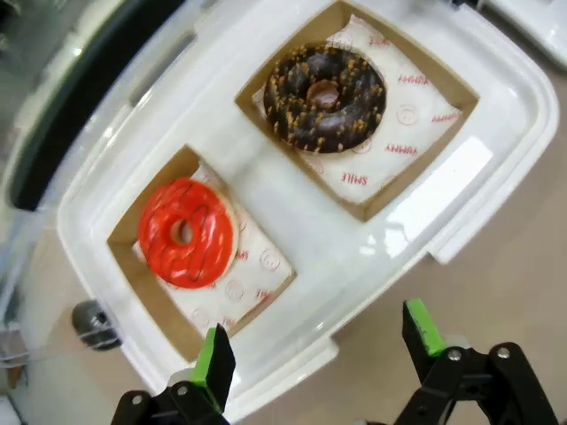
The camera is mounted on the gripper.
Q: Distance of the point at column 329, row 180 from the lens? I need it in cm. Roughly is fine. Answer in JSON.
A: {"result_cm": 24}
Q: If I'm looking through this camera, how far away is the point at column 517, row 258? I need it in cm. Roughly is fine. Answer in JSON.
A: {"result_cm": 21}
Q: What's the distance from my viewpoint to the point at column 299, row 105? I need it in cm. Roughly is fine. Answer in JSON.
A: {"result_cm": 22}
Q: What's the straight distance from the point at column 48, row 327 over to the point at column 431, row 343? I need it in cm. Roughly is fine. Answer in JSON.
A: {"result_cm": 48}
